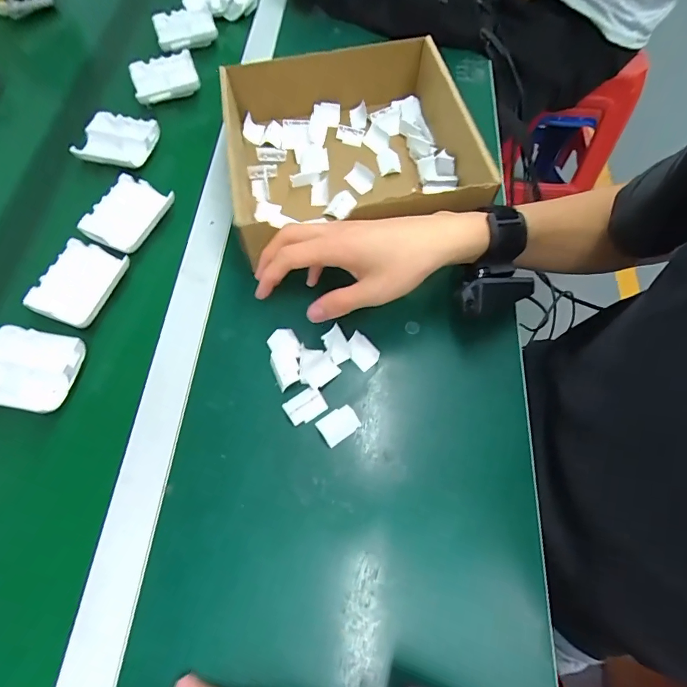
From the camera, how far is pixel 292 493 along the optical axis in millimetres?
336

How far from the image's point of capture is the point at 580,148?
49.60 inches

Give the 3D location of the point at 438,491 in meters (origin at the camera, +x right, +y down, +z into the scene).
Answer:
(0.077, 0.120, 0.337)

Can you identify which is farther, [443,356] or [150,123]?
[150,123]

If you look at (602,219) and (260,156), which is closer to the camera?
(602,219)

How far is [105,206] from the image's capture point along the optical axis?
1.433ft

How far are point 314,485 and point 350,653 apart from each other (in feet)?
0.376

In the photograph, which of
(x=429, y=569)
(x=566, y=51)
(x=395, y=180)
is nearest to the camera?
(x=429, y=569)

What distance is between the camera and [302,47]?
0.592 m

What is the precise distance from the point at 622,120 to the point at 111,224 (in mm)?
1185

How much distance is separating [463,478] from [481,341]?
0.124 meters

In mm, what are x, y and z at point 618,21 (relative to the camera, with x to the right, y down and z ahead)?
(489, -573, 734)

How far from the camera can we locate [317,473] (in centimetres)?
34.1

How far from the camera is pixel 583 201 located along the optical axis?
0.362 m

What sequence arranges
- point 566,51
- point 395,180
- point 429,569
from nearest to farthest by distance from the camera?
point 429,569 → point 395,180 → point 566,51

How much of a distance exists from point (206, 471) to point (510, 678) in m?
0.266

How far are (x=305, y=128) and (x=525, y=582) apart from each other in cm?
50.2

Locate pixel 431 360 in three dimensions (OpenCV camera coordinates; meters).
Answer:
(0.081, 0.016, 0.383)

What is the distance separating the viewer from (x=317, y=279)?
0.395 m

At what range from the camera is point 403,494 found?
13.21 inches

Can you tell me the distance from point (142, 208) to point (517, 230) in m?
0.373

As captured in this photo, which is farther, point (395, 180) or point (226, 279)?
point (395, 180)

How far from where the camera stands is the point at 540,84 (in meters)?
0.780
